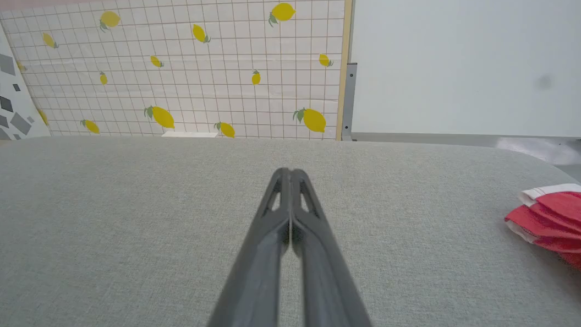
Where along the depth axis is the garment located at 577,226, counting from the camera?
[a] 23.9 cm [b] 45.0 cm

[a] 23.9 cm

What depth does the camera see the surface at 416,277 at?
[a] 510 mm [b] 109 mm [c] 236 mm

[c] 236 mm

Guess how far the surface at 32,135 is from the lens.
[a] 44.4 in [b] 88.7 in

[a] 44.4 in

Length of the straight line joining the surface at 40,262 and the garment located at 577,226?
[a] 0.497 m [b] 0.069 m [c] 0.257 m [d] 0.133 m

[a] 0.497 m

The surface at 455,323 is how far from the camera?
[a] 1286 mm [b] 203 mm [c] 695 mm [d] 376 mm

[b] 203 mm

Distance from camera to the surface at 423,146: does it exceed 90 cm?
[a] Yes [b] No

[b] No

